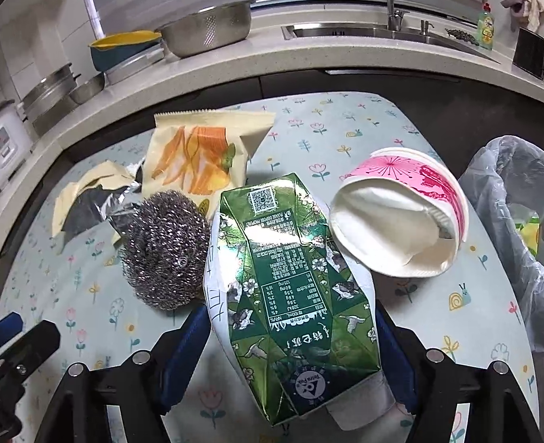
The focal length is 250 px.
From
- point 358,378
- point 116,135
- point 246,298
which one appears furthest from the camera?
point 116,135

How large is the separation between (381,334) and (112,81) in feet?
3.23

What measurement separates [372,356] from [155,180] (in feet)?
0.60

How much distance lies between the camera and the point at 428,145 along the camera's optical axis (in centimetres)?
22.1

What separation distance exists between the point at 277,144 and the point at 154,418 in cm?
25.2

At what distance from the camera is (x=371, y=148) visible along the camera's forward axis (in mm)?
228

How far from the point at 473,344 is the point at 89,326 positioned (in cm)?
28.2

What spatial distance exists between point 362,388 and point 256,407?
6.1 centimetres

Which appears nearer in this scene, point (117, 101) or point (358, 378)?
point (358, 378)

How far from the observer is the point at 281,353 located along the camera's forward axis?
0.281 ft

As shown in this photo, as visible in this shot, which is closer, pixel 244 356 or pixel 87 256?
pixel 244 356

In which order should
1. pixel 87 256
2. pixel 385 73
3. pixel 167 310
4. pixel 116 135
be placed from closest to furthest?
pixel 167 310, pixel 87 256, pixel 385 73, pixel 116 135

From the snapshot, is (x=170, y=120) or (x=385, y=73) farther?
(x=385, y=73)

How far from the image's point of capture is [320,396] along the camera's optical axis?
77 millimetres

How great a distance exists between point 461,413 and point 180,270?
178 millimetres

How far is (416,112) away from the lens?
42.0 cm

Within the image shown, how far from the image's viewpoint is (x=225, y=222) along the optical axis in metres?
0.12

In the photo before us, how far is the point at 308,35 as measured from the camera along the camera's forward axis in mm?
680

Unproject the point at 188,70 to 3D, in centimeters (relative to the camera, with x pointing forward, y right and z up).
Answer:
(36.7, -15.0, 26.7)

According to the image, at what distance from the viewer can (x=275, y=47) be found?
14.37 inches

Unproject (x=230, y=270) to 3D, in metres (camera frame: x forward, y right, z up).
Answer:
(0.110, -0.018, -0.021)

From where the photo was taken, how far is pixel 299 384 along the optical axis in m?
0.08

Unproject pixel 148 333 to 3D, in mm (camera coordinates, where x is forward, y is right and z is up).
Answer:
(146, -87, -75)
